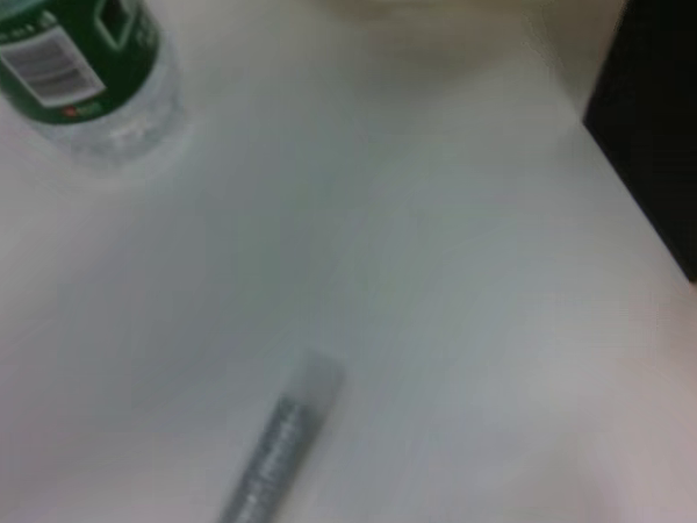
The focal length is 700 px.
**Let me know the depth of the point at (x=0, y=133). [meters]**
Roughly 0.28 m.

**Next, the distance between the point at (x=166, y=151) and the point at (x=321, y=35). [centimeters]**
Roughly 8 cm.

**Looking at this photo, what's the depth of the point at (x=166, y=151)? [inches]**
Roughly 11 in.

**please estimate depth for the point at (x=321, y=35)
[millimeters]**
Roughly 283 mm.

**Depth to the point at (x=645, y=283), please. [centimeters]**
Roughly 24 cm.

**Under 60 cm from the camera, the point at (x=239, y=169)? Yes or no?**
Yes.

